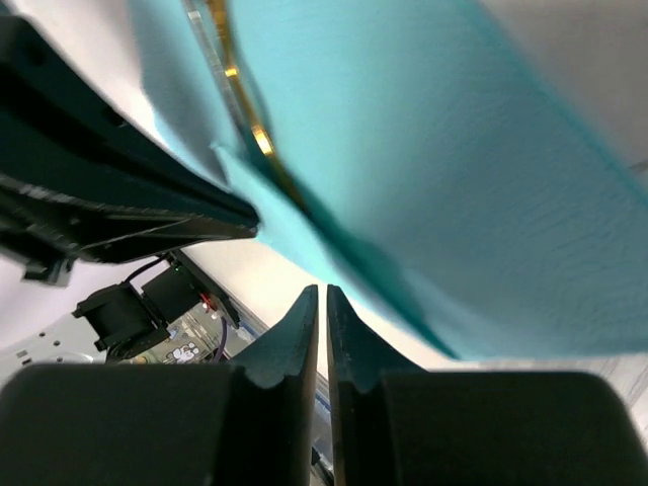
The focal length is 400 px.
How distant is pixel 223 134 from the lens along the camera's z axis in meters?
0.19

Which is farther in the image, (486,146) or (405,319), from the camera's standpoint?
(405,319)

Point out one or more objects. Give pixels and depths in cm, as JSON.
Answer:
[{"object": "gold handle", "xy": [240, 94], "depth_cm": 15.2}, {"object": "blurred napkin", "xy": [446, 162], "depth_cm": 9.3}]

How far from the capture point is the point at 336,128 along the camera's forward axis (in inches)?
4.64

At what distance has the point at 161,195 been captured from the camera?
0.553 ft

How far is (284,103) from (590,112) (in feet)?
0.31

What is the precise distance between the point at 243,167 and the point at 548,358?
140 mm

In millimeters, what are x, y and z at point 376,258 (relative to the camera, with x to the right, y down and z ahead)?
(19, 4, 145)

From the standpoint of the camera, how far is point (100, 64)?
283 mm

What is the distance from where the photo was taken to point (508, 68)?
70mm

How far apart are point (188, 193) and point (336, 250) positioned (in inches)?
2.91

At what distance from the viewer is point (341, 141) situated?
0.12 metres

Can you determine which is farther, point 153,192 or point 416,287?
point 153,192

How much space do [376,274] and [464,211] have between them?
0.06 metres

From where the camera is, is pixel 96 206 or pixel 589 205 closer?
pixel 589 205

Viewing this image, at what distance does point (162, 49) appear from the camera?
0.18 m

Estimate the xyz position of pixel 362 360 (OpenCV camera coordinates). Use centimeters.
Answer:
(0.8, 2.3, 7.9)

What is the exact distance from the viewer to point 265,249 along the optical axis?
0.857 ft
